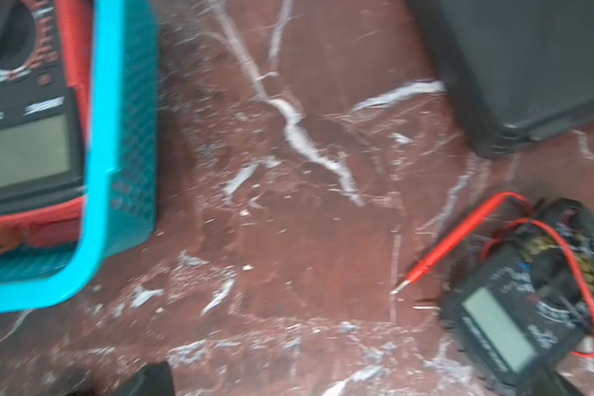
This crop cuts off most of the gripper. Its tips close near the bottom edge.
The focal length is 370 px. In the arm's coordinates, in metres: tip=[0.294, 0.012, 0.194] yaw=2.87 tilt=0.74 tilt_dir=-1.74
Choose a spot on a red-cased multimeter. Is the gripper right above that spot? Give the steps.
Red-cased multimeter: at (19, 15)
Spot straight below the gripper: (368, 317)
Offset right in the picture: about -0.212 m
Offset up in the picture: about 0.171 m
Picture right, in the arm's axes = (cos(yaw), sin(yaw)) = (cos(2.87), sin(2.87)) = (-0.963, 0.268)
Picture up, in the arm's axes = (-sin(yaw), cos(yaw)) = (-0.268, -0.963)
Move = offset right * picture right + offset up * picture up = -0.212 * (-0.963, 0.268) + 0.171 * (-0.268, -0.963) = (0.158, -0.221) m
Goal = tip + move = (0.294, 0.012) + (0.158, -0.221) = (0.452, -0.209) m
Distance to move = sqrt(0.158^2 + (-0.221)^2) = 0.272 m
Lined up (within 0.02 m)? 0.272 >= 0.02, so no
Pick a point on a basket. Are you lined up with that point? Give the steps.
Basket: at (30, 279)
Spot straight below the gripper: (368, 317)
Offset right in the picture: about -0.176 m
Offset up in the picture: about 0.024 m
Picture right, in the arm's axes = (cos(yaw), sin(yaw)) = (cos(2.87), sin(2.87)) = (-0.963, 0.268)
Picture up, in the arm's axes = (-sin(yaw), cos(yaw)) = (-0.268, -0.963)
Move = offset right * picture right + offset up * picture up = -0.176 * (-0.963, 0.268) + 0.024 * (-0.268, -0.963) = (0.163, -0.070) m
Goal = tip + move = (0.294, 0.012) + (0.163, -0.070) = (0.457, -0.058) m
Distance to move = sqrt(0.163^2 + (-0.070)^2) = 0.177 m
Lined up (within 0.02 m)? 0.177 >= 0.02, so no
